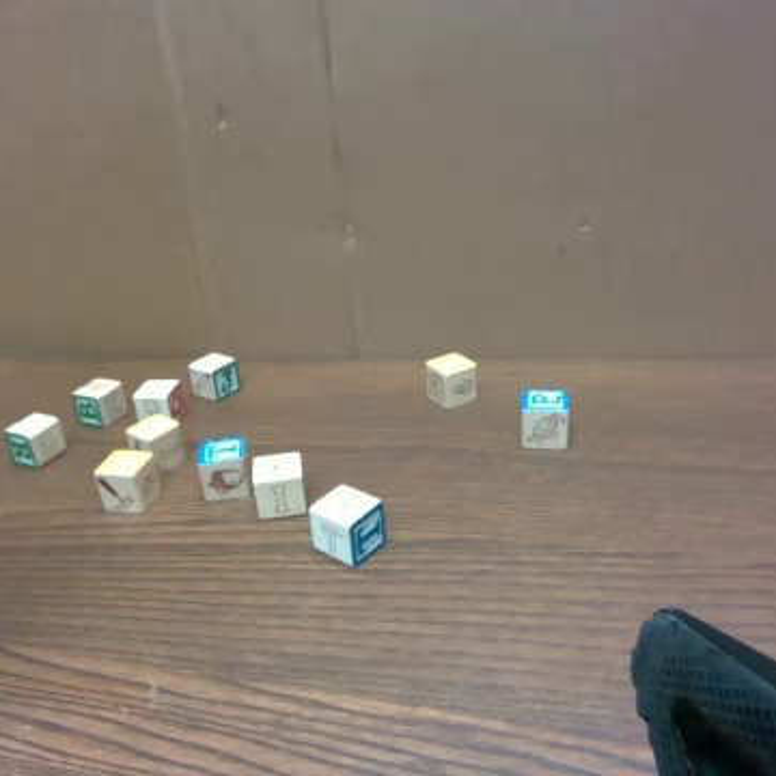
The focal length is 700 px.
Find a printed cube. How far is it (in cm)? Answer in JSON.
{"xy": [348, 509], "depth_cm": 39.0}
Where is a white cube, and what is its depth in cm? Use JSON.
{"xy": [276, 470], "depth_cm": 43.7}
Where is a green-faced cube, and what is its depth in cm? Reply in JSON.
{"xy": [37, 442], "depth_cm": 53.6}
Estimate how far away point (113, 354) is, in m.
0.748
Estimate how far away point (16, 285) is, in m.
0.752
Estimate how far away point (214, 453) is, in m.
0.463
